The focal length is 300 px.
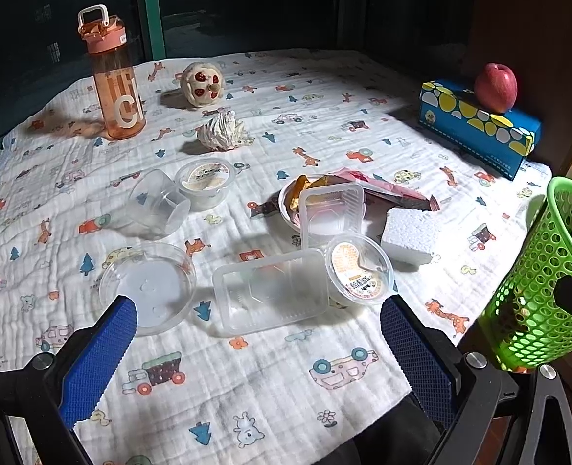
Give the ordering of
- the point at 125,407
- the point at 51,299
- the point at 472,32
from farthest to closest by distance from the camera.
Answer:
1. the point at 472,32
2. the point at 51,299
3. the point at 125,407

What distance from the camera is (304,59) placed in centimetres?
72.7

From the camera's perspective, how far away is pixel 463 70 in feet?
1.665

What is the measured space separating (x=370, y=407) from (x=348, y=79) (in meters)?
0.695

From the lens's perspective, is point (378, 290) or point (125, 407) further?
point (378, 290)

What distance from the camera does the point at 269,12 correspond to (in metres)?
0.664

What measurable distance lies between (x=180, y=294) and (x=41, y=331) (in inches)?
6.09

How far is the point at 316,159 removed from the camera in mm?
414

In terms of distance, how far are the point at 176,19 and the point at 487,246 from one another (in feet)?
2.500

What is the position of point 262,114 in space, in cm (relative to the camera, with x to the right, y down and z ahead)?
(-4.0, -21.1, 51.0)

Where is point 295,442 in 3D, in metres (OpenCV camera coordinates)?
(0.011, 0.149, 0.176)

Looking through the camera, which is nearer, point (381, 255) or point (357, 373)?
point (357, 373)

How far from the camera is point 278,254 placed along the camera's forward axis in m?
0.291

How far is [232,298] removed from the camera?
0.259 m

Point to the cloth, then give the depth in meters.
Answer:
[237, 375], 0.215 meters

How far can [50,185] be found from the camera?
1.181 ft

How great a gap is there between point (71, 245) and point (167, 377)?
20.1cm

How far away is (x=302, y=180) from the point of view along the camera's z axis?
0.333m
